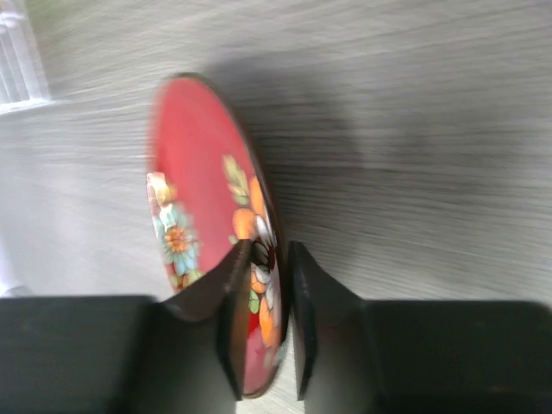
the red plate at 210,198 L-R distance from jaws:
33 mm to the left
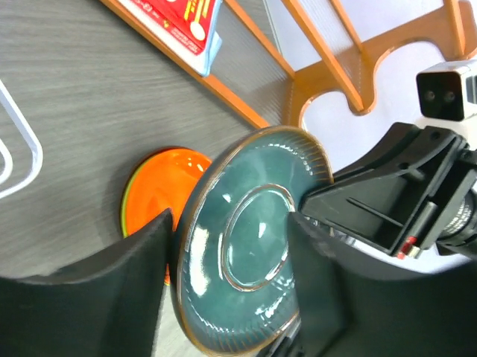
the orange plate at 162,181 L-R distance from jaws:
77 mm to the left
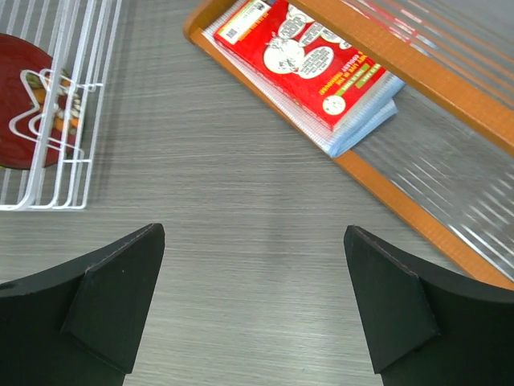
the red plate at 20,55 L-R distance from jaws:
282 mm to the left
